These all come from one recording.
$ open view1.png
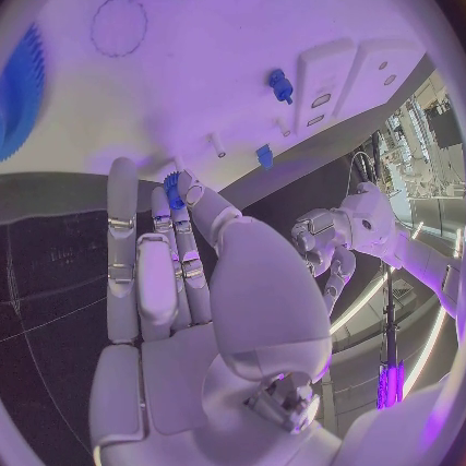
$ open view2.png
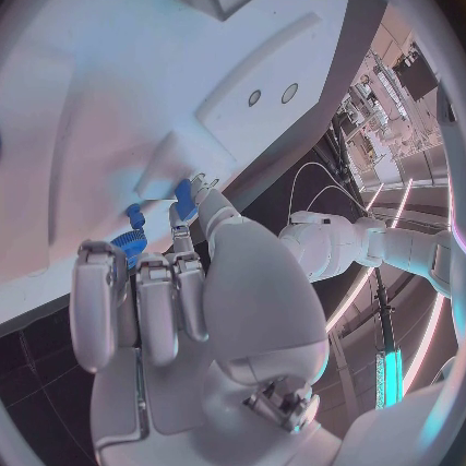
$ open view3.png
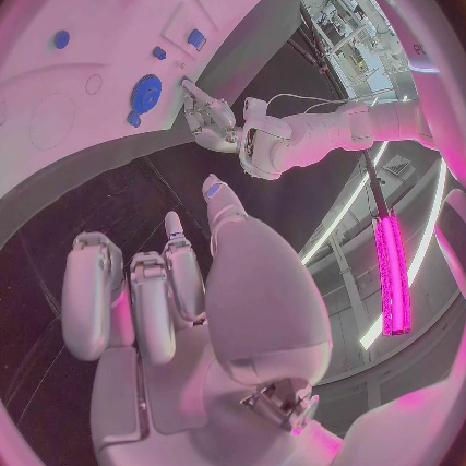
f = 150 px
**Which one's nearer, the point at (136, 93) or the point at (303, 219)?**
the point at (136, 93)

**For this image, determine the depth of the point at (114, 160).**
0.240 m

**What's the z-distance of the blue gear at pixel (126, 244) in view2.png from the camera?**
0.132 m

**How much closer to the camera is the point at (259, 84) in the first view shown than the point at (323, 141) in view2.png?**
0.503 m

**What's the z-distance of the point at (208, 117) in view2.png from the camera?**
0.089 m

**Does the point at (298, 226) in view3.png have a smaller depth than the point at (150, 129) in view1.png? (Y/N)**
N

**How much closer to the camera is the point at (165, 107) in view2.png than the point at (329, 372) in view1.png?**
1.933 m

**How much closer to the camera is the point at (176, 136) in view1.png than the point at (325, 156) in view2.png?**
0.480 m

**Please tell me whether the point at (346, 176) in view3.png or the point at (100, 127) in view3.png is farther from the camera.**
the point at (346, 176) in view3.png

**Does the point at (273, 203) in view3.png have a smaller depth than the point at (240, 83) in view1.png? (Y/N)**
N

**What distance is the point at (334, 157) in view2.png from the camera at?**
0.590 m

